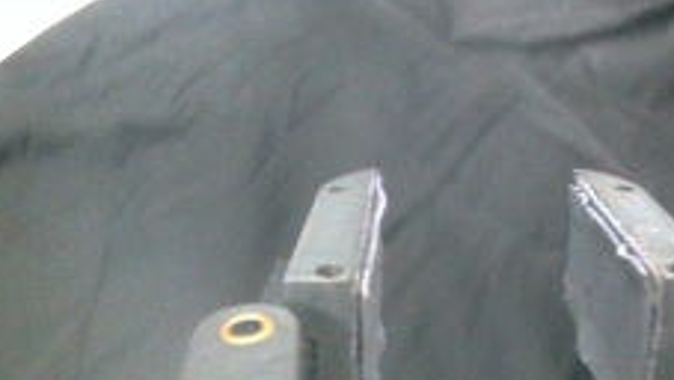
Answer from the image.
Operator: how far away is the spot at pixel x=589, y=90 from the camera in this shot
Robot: Its depth is about 20.6 cm.
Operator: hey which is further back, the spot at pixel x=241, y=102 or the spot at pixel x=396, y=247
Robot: That would be the spot at pixel x=241, y=102.
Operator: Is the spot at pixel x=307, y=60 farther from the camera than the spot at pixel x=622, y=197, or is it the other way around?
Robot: The spot at pixel x=307, y=60, I'd say.
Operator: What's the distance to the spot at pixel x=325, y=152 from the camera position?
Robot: Roughly 20.8 cm.
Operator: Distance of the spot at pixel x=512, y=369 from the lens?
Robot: It's roughly 15.8 cm from the lens.
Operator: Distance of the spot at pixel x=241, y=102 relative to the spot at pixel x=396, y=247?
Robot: Close to 7.9 cm.
